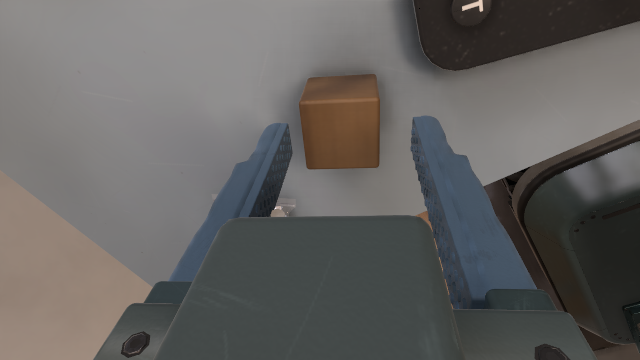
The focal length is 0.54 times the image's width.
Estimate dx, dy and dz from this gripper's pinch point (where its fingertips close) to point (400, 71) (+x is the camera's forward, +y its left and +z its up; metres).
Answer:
(0.032, -0.031, 0.040)

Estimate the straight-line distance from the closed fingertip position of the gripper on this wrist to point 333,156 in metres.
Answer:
0.023

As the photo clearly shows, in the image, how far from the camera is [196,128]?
231mm

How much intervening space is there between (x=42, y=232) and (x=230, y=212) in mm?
637

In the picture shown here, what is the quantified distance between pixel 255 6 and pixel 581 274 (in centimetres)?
84.1

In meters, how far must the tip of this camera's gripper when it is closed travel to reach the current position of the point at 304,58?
0.063

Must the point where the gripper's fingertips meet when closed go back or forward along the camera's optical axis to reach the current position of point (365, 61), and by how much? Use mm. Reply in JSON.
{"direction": "forward", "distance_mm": 31}

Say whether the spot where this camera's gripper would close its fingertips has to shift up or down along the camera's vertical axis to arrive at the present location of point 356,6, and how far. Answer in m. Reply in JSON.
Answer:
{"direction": "up", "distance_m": 0.069}

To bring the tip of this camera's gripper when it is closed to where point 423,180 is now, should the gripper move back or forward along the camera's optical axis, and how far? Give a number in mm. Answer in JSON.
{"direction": "back", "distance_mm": 36}

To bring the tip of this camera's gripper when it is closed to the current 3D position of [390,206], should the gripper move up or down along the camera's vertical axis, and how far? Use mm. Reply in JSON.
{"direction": "down", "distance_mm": 40}

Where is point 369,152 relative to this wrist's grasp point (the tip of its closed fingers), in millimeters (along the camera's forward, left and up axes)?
(17, -12, -7)

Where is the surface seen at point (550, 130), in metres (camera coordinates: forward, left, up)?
(0.210, -0.138, 0.030)

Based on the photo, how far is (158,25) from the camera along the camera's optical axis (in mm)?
197

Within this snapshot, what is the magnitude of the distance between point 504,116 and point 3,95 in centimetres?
31.8

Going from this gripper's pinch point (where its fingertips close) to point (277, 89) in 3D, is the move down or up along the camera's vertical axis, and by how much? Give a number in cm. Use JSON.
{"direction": "up", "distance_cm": 3.3}

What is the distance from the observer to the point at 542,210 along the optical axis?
0.697 metres

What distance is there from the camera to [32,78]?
0.221 m

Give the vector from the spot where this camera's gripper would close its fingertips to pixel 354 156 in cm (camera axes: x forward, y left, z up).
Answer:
(1.9, -0.4, -0.9)

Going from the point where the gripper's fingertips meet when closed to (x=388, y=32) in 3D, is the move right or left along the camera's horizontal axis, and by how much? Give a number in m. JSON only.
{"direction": "right", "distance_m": 0.022}

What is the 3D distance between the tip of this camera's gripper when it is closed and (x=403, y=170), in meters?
0.081
